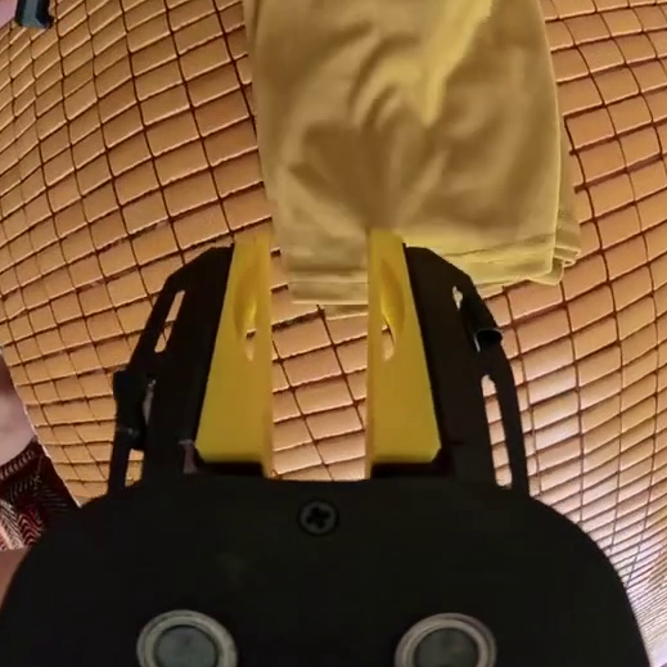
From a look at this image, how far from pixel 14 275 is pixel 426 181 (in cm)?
36.7

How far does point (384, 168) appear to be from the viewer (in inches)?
7.15

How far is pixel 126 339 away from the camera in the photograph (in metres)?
0.260

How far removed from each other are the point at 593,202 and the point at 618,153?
41 mm

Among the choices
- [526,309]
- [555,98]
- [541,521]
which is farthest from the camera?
[526,309]

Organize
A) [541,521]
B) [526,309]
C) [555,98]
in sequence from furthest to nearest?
[526,309] → [555,98] → [541,521]

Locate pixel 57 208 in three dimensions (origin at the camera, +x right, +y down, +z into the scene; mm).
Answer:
(-230, -88, 232)

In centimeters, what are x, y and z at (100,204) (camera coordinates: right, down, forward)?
(-17.8, -8.8, 22.5)

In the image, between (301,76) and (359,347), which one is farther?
(359,347)

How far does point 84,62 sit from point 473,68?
30.1 cm

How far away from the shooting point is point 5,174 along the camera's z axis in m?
0.231

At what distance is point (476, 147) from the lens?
0.566ft

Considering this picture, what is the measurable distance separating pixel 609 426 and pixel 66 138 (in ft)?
1.630

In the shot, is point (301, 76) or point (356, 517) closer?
point (356, 517)

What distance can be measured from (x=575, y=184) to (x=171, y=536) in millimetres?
258

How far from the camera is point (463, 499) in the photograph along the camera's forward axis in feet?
0.180

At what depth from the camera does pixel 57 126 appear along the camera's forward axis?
0.685ft

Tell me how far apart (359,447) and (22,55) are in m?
0.463

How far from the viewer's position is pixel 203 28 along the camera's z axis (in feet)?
0.580

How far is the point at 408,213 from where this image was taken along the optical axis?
0.186 meters

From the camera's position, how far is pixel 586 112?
0.561 ft

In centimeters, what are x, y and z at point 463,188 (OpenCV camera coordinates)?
(7.3, -7.6, 17.9)

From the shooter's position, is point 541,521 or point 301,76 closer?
point 541,521
